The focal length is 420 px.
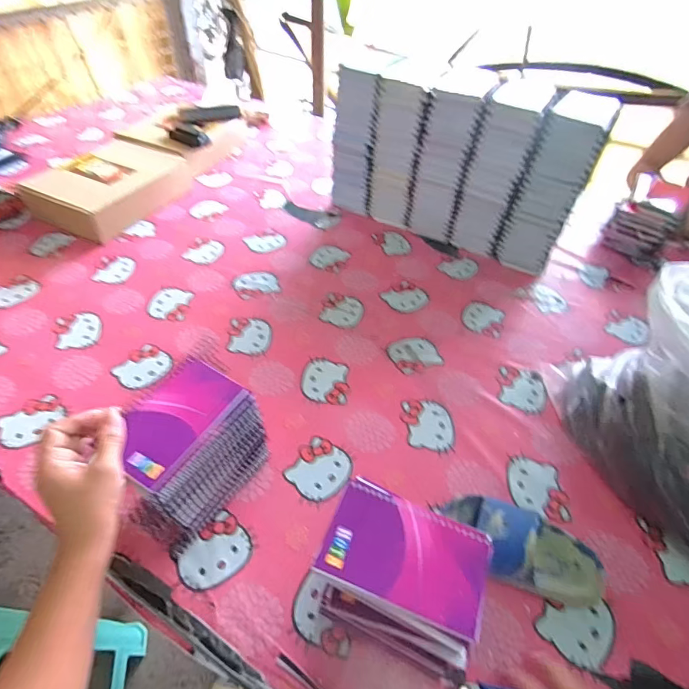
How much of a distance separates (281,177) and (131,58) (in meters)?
1.010

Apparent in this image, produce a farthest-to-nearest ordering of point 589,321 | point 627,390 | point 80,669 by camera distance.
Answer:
point 589,321 → point 627,390 → point 80,669

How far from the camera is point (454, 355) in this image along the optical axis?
0.692m

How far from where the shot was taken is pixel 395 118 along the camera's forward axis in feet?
2.596

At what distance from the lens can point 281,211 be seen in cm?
95.4

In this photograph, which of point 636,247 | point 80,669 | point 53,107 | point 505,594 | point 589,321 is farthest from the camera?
point 53,107

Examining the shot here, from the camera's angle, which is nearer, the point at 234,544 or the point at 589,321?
the point at 234,544

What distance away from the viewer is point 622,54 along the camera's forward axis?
1.295 m

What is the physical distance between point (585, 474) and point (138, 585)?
0.549 meters

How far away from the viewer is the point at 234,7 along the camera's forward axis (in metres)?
1.739

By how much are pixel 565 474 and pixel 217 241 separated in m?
0.751

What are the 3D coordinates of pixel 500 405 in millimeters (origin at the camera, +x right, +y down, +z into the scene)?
(233, 92, 622)

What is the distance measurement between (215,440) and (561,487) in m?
0.435

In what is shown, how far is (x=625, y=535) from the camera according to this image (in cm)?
49.8

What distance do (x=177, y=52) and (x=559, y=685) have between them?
2066 millimetres

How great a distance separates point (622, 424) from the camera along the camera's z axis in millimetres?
506

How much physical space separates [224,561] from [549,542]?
366mm

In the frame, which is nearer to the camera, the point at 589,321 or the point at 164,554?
the point at 164,554

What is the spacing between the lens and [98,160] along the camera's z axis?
3.073ft

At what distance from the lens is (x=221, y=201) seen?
0.966 meters

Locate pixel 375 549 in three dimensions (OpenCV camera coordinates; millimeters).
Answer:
(25, 169, 344)

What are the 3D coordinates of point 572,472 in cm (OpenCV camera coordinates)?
(29.8, 16.8, 54.5)

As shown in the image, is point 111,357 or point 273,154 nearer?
point 111,357
